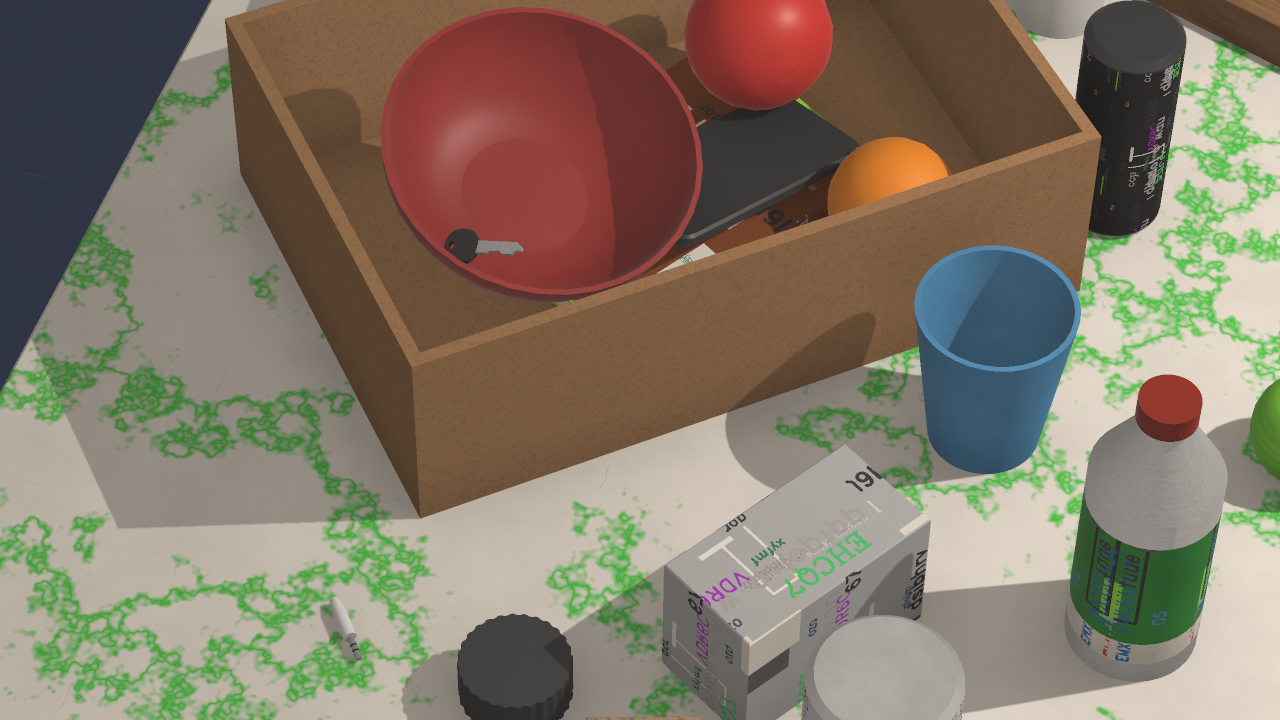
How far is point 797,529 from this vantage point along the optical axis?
75.40 inches

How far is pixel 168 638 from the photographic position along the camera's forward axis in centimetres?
196.9

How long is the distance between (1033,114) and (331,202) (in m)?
0.376

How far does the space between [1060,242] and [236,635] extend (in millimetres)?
478

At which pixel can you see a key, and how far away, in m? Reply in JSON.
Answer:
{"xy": [476, 246], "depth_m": 2.017}

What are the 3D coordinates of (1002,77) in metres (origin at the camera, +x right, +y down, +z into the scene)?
(0.192, -0.150, 2.108)

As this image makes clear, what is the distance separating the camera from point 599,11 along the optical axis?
2187mm

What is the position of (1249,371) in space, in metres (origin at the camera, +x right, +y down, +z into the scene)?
(0.320, 0.006, 2.086)

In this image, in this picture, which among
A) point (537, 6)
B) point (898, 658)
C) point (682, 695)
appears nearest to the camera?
point (898, 658)

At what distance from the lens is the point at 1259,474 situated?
204.2 cm

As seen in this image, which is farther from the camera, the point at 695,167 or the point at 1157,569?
the point at 695,167

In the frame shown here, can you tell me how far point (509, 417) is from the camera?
198.9cm

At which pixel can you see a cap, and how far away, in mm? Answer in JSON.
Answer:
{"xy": [515, 670], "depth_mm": 1928}

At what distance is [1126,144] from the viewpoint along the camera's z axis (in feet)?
6.843

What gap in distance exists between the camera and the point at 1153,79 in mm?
2050

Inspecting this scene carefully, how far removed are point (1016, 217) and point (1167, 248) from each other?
0.130m

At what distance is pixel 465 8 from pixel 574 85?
0.282 ft

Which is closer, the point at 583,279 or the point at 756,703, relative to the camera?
the point at 756,703

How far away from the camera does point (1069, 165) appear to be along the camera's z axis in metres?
2.035
